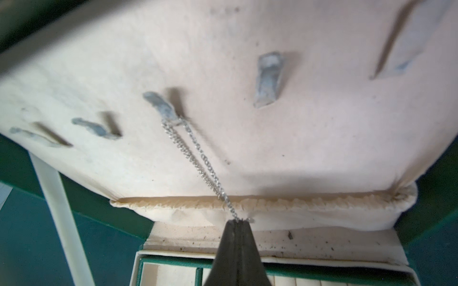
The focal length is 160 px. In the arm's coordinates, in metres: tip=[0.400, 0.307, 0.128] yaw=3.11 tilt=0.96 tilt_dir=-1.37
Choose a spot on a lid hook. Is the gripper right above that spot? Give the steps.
Lid hook: at (161, 106)
Where the gripper would land: (252, 229)
Error right in the picture ~ -0.011 m
Error up in the picture ~ 0.042 m
Picture right, in the arm's axes = (cos(yaw), sin(yaw)) = (cos(3.11), sin(3.11)) = (-1.000, 0.032)
Picture up, in the arm's axes = (-sin(yaw), cos(yaw)) = (-0.032, -1.000)
Move = error right * picture right + error up * picture up = -0.011 * (-1.000, 0.032) + 0.042 * (-0.032, -1.000) = (0.010, -0.042) m
Goal = tip + move = (0.400, 0.307) + (0.010, -0.042) = (0.410, 0.265) m
Distance to move = sqrt(0.010**2 + (-0.042)**2) = 0.043 m
Lined up (within 0.02 m)? 0.043 >= 0.02, so no
